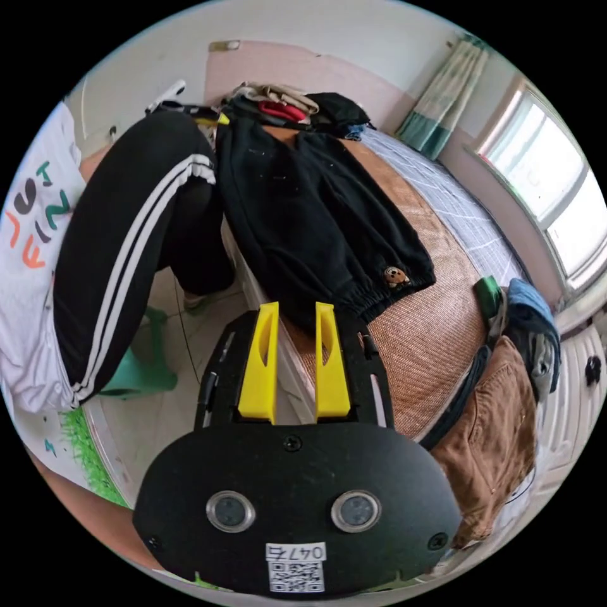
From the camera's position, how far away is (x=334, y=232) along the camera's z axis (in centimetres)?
27.0

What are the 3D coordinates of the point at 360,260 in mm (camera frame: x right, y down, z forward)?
(90, -79, 278)

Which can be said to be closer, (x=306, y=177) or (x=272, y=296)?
(x=272, y=296)

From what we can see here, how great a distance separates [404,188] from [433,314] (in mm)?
531

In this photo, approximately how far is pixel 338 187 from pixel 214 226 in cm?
28.5

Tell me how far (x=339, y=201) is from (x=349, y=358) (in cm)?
32.7

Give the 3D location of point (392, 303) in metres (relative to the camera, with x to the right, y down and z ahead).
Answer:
(0.148, -0.008, 0.281)

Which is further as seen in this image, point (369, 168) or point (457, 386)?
point (369, 168)

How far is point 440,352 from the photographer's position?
27.3cm

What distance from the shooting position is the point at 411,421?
8.24 inches

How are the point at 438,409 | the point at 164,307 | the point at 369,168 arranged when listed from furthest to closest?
the point at 164,307 → the point at 369,168 → the point at 438,409

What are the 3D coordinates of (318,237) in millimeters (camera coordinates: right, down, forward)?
(19, -109, 260)

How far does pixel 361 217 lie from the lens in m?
0.300

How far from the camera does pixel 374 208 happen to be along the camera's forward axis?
33.3cm

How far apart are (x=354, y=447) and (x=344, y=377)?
32 millimetres

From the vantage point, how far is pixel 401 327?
265mm

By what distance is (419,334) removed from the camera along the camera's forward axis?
0.272 m

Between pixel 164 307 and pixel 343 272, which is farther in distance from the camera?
pixel 164 307

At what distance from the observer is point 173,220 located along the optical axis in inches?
9.54

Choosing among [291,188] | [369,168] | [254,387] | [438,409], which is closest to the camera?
[254,387]

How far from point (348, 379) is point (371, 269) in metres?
0.237

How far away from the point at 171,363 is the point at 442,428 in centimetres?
85.9

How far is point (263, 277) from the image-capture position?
0.241 metres
